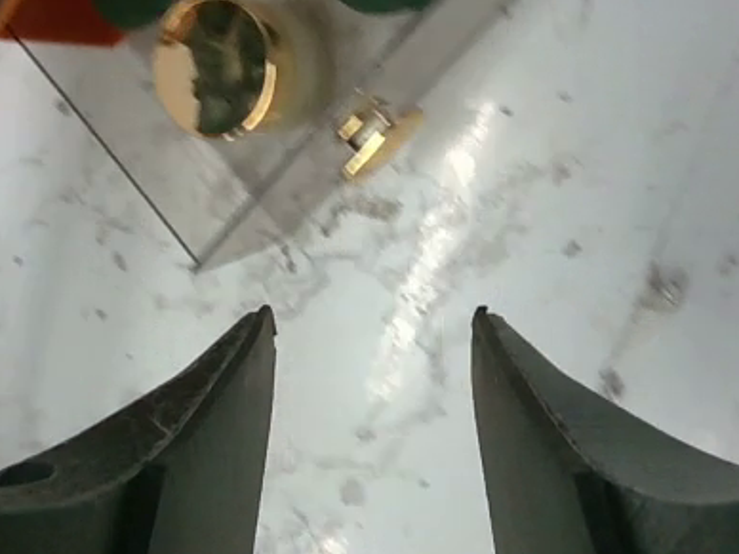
[request] Does the point at [319, 305] or the point at [715, 23] sit farther from the camera?
[reply] the point at [319, 305]
[request] Compare the depth of the point at [374, 261] and the point at [208, 109]. Which is farther?
[reply] the point at [374, 261]
[request] Estimate how far from the lens the tan-gold jar is.
[reply] approx. 27.9 centimetres
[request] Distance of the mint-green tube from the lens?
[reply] no mint-green tube in view
